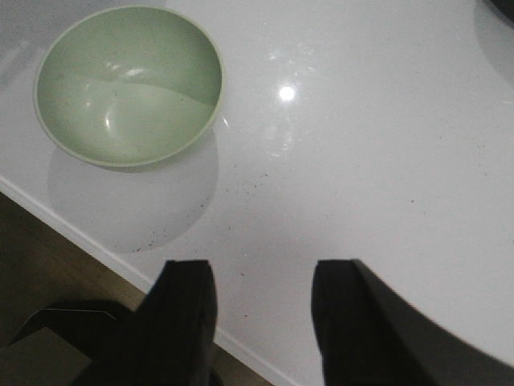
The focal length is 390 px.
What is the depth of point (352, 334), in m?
0.082
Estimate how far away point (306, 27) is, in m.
0.377
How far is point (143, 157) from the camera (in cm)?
31.8
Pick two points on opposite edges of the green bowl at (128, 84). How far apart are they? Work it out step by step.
Actual size ≈ 12.8 cm
Opposite edges: (35, 87), (221, 87)
Apparent size = 221 − 35 = 186 px
